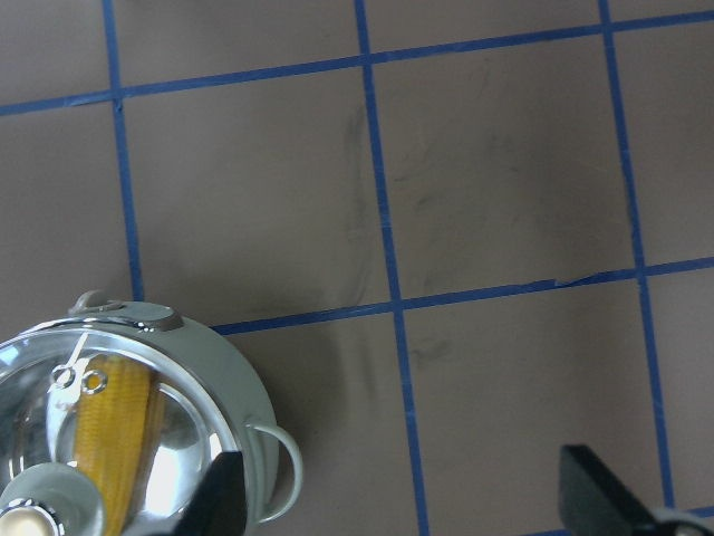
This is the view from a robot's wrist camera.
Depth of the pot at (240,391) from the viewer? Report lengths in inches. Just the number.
15.6
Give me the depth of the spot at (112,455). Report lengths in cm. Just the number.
39.7
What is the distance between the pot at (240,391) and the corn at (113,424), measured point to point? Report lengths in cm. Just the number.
10.2
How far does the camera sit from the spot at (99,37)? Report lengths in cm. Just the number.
48.9
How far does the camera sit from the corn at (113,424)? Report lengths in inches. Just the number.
15.6
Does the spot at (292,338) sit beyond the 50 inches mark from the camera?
No.
